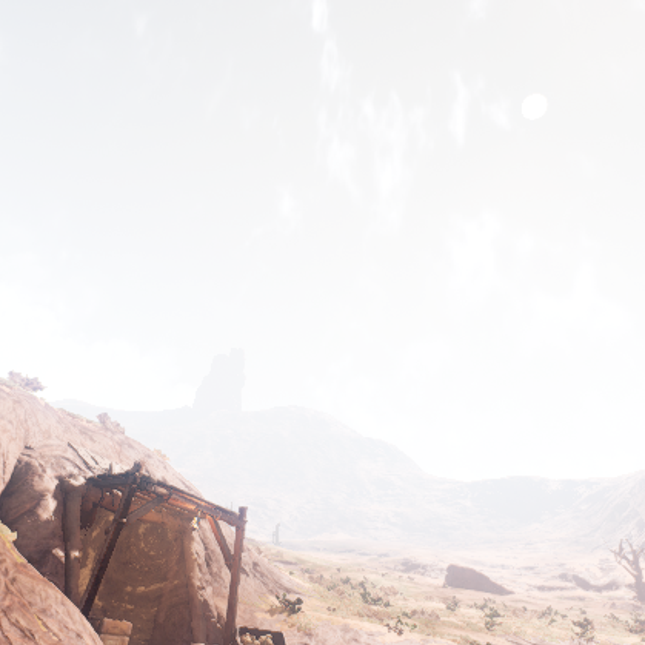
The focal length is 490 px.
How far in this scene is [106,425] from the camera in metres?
20.5

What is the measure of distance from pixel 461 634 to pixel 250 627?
11.8m

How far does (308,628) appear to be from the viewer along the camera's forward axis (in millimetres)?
15977

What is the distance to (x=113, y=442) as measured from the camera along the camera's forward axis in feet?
61.2

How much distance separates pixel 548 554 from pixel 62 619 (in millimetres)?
85899

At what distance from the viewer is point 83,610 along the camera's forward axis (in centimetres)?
1086

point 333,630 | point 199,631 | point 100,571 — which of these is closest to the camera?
point 100,571

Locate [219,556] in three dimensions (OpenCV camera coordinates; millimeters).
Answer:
(-4002, 8951, 18502)

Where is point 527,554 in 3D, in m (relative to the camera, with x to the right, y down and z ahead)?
(31.52, 36.38, 78.50)

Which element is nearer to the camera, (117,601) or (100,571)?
(100,571)

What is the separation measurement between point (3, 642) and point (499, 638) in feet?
78.5

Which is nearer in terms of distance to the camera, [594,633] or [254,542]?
[594,633]

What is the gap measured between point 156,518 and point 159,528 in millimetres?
2005

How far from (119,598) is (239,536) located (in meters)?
4.92

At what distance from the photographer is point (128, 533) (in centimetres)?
1707

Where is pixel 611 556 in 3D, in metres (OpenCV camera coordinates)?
(39.12, 32.06, 69.40)

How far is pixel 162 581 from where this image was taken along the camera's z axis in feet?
54.5

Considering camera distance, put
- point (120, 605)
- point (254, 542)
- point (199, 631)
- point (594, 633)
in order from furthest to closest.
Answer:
point (254, 542) → point (594, 633) → point (120, 605) → point (199, 631)

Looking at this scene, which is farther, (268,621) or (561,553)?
(561,553)

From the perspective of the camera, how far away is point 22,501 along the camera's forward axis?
12.4m

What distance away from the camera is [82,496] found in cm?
1374

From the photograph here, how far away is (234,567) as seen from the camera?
611 inches

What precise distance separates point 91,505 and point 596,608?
1990 inches
